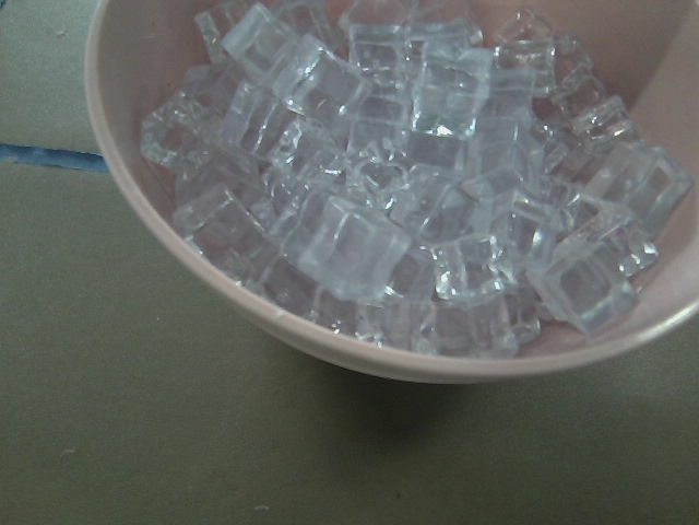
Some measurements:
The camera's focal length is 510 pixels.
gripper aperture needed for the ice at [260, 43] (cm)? 2.2
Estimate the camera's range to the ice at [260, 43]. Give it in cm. 18.3
